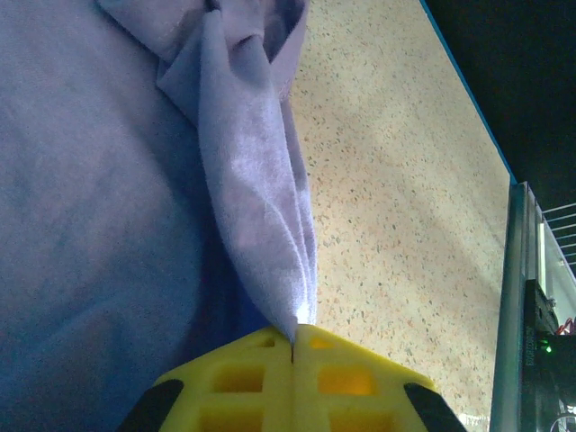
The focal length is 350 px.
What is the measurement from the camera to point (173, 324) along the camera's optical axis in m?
0.109

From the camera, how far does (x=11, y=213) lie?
0.303ft

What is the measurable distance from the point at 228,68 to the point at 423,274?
187mm

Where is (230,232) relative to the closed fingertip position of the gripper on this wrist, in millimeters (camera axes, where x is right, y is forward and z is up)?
(-17, 2, 30)

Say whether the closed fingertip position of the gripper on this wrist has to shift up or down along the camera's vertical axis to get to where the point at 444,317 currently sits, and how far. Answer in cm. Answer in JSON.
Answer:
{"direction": "down", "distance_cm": 3.6}

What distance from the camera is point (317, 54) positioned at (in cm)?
22.6

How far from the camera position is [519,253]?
42.5cm

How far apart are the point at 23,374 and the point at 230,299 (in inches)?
2.42

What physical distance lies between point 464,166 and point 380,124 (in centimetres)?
16.1

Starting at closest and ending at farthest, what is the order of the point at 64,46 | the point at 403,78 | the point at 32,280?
the point at 32,280
the point at 64,46
the point at 403,78

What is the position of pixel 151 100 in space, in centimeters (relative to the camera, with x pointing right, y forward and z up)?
(-5.1, 13.0, 4.3)

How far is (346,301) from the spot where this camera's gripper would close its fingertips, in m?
0.087

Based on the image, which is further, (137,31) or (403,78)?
(403,78)

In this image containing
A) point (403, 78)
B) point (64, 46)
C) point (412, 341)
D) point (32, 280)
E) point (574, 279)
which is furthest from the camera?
point (574, 279)

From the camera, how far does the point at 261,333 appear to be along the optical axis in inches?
3.27

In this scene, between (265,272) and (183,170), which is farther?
(183,170)

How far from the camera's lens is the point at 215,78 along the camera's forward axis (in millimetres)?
112

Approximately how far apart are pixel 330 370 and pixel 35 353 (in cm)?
7.3

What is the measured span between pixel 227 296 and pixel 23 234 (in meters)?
0.064

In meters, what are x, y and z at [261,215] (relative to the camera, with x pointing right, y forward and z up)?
(-0.007, 0.098, 0.000)

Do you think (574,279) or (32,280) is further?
(574,279)

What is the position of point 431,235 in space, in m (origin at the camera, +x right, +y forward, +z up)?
(0.108, 0.263, -0.015)

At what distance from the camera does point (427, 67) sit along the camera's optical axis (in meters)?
0.378

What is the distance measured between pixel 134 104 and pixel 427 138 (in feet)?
0.866

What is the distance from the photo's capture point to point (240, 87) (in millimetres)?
115

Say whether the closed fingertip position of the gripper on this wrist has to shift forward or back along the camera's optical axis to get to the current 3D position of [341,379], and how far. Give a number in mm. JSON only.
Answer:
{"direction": "back", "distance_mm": 21}

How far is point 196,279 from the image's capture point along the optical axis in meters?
0.119
